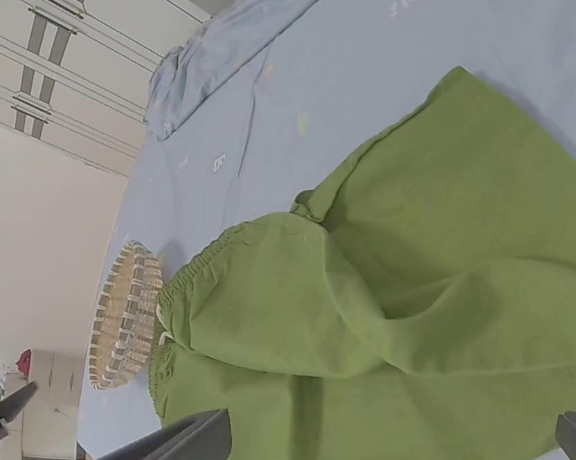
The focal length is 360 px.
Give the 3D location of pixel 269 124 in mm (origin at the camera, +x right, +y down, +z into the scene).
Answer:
(-31, -158, 541)

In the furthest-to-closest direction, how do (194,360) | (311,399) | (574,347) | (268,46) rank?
(268,46)
(194,360)
(311,399)
(574,347)

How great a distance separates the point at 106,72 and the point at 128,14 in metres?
0.377

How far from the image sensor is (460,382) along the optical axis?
18.8cm

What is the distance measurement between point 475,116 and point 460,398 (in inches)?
7.74

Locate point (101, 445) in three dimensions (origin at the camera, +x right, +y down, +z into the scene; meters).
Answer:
(-0.474, 0.497, 0.767)

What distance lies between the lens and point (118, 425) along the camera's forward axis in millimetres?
686

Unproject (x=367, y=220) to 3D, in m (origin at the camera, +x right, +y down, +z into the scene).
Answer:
(0.064, -0.008, 0.288)

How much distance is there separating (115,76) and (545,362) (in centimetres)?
193.6

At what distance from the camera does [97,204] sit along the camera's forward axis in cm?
258.8

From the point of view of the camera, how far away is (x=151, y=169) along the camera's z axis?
1.119 metres

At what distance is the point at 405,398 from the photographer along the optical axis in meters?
0.215

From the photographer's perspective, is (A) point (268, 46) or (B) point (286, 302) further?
(A) point (268, 46)

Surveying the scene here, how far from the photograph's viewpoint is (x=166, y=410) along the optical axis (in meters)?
0.400

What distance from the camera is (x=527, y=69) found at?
22.6 centimetres

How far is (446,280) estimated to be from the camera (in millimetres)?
213

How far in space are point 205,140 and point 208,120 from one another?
0.072 m

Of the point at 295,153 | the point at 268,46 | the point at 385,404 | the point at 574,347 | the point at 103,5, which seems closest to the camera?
the point at 574,347

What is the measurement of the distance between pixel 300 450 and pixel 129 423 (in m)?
0.525

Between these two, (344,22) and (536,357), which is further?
(344,22)

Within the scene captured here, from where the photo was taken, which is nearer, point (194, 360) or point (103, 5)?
point (194, 360)

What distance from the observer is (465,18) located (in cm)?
29.8

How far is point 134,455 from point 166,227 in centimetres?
73.5
